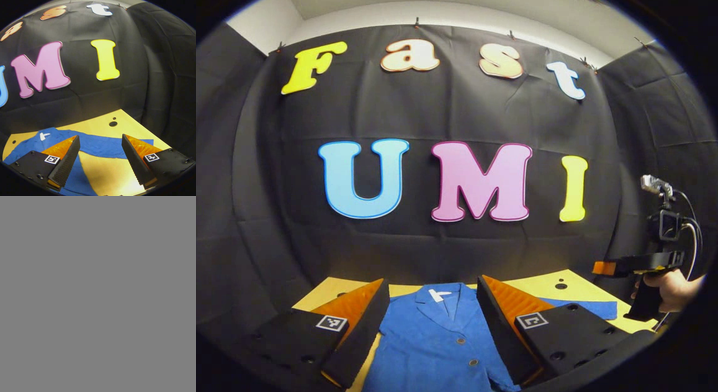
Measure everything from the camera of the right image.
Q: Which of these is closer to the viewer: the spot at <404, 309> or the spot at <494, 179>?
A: The spot at <404, 309>.
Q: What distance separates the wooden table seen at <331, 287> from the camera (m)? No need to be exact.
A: Approx. 0.61 m.
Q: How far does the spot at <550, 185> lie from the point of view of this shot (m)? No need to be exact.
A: Approx. 0.73 m.
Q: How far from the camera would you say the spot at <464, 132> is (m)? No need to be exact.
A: Approx. 0.67 m.
